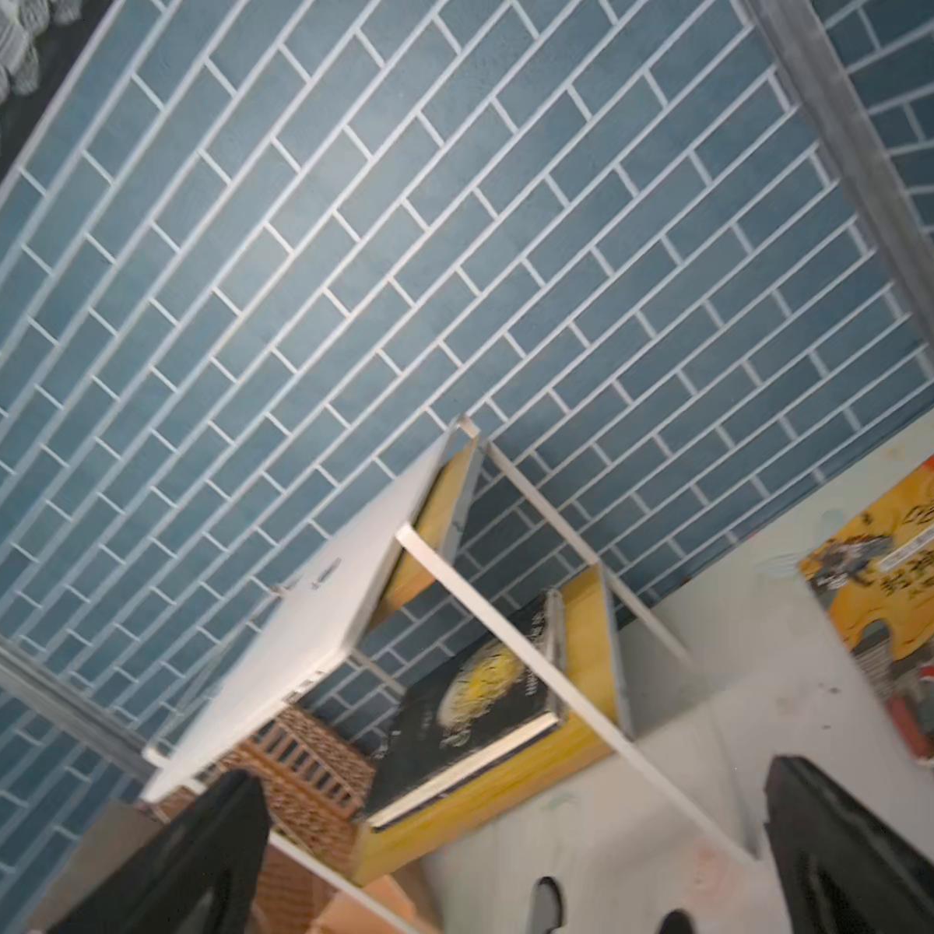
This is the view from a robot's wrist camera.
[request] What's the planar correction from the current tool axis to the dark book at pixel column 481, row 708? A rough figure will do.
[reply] Move 0.02 metres to the left and 0.29 metres down.
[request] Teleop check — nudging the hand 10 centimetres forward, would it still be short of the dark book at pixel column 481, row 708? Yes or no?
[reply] yes
